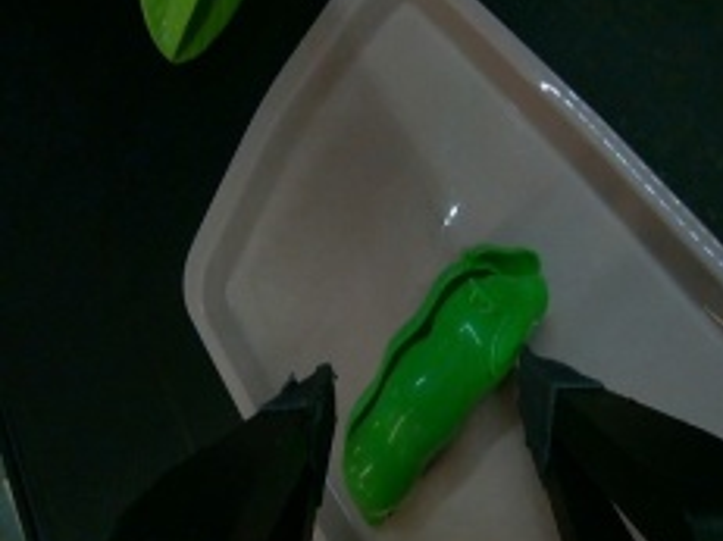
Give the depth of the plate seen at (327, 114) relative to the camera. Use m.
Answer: roughly 0.203 m
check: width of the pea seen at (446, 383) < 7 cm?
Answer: yes
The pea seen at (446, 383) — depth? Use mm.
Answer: roughly 146 mm
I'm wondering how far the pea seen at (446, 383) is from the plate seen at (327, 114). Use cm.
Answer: roughly 10.7 cm
